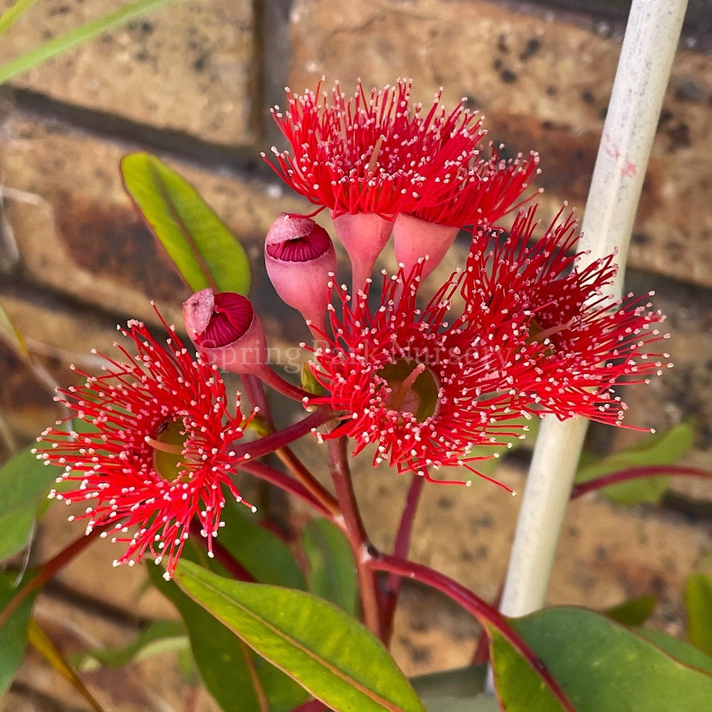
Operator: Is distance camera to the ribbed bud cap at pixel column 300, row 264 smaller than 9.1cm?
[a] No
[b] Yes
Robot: a
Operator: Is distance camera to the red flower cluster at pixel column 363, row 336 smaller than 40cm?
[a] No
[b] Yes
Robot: b
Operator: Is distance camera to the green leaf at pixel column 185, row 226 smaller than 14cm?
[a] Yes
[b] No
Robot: b
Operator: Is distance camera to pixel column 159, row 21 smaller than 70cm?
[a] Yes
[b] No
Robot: a
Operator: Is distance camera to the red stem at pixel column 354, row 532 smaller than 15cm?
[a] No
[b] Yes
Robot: a
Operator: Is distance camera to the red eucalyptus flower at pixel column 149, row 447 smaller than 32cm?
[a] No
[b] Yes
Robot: b
